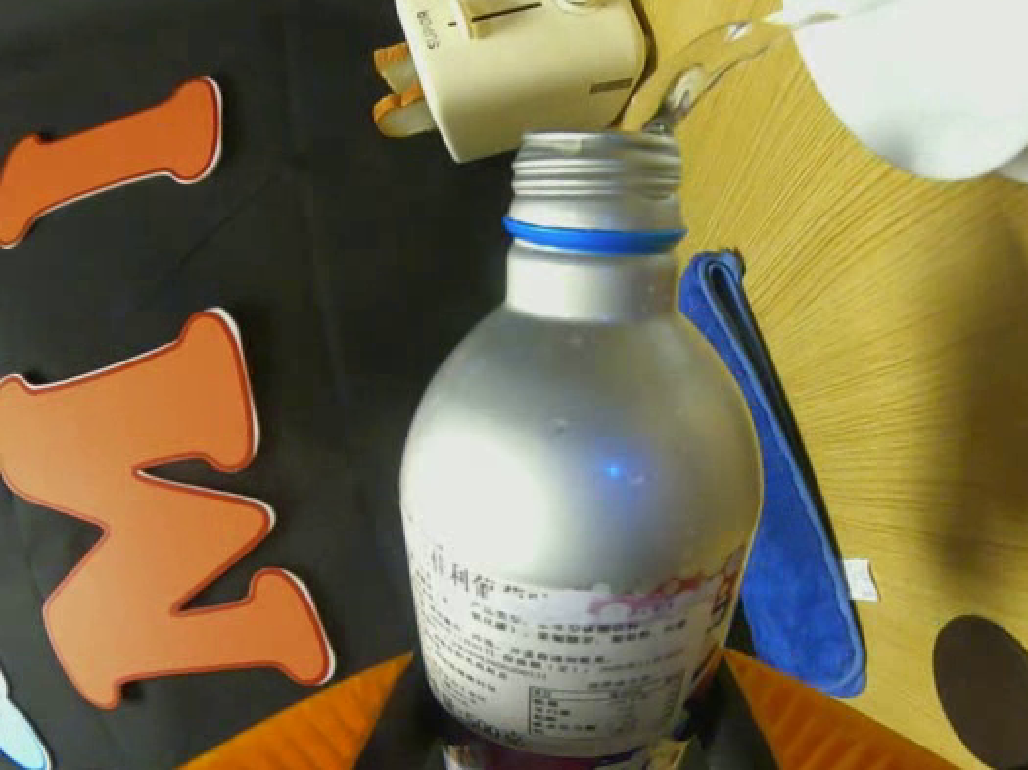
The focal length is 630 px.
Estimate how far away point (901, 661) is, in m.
0.266
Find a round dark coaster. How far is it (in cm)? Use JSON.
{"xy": [995, 696], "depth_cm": 19.1}
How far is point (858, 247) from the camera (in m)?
0.235
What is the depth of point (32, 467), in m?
0.447
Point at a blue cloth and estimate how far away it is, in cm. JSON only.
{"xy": [794, 592], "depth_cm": 34.6}
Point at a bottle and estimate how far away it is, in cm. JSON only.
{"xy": [576, 475], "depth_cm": 7.8}
